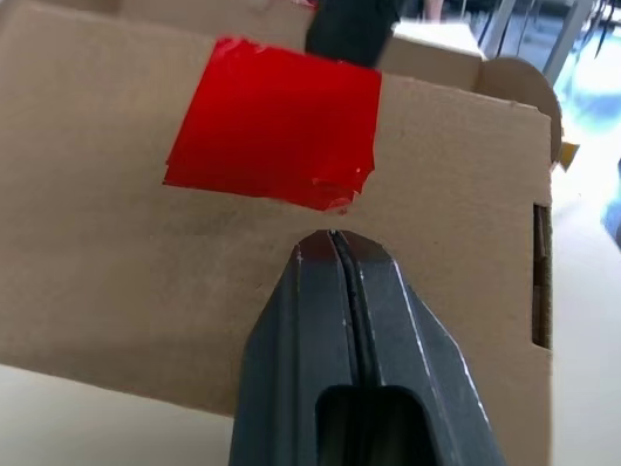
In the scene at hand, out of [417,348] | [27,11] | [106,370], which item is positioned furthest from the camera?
[27,11]

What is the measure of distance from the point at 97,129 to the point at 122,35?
0.030 m

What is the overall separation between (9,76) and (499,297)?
133mm

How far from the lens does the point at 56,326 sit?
0.092 metres

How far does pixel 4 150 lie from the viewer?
107mm

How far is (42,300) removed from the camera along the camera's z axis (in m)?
0.094

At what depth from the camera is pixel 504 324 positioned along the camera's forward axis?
0.339 ft

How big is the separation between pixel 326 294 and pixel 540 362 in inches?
2.46

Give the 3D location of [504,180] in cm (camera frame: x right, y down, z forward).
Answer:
(4.9, -1.3, 11.6)

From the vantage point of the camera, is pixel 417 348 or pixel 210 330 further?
pixel 210 330

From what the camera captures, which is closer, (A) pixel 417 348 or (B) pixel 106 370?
(A) pixel 417 348

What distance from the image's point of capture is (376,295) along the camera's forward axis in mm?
69

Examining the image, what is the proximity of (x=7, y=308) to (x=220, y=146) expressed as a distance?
0.188 ft

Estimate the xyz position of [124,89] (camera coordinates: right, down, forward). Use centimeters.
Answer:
(-4.6, -3.6, 11.3)

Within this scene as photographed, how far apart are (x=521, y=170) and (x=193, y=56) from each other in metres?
0.090

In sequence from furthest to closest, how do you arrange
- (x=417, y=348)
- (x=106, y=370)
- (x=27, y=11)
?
(x=27, y=11)
(x=106, y=370)
(x=417, y=348)

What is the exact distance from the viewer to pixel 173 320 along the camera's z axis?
0.307 ft

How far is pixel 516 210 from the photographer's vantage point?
11.4 cm

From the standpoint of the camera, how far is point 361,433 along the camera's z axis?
63 millimetres

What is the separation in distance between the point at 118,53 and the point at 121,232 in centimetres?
5.1

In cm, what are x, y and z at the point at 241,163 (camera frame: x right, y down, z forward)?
(-1.6, -1.7, 11.0)

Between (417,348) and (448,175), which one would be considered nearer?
(417,348)

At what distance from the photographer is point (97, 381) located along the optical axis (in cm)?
8.9
